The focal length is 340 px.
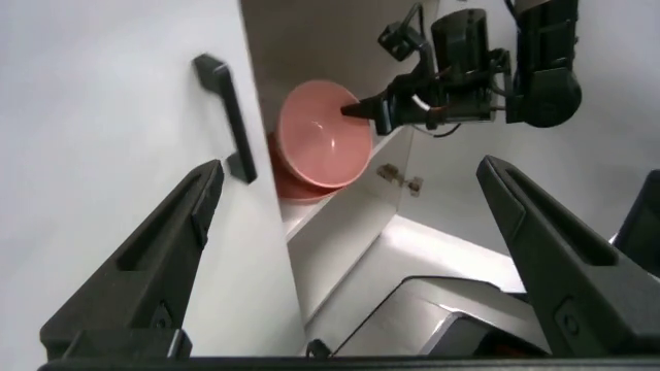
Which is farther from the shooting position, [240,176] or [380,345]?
[380,345]

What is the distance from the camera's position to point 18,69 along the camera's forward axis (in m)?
0.146

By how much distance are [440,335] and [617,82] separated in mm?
443

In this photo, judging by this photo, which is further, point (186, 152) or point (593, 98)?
point (593, 98)

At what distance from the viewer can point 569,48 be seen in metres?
0.335

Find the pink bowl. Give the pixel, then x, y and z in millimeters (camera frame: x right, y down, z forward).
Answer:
(325, 130), at (-5, -94, 522)

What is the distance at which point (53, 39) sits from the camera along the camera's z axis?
0.151 meters

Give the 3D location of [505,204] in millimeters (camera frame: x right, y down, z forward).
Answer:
(60, 4, 114)

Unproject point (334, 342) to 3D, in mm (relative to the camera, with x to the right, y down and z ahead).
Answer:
(13, 338, 751)

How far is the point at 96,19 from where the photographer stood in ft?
0.527

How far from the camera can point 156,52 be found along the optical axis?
0.627ft

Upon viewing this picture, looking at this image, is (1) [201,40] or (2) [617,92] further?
(2) [617,92]

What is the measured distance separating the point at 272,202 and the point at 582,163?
520 millimetres

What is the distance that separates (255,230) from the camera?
35.2cm

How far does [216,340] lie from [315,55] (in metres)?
0.568

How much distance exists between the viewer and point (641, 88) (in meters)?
0.451

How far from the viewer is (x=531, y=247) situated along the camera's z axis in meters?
0.100

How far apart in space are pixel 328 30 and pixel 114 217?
0.561 metres
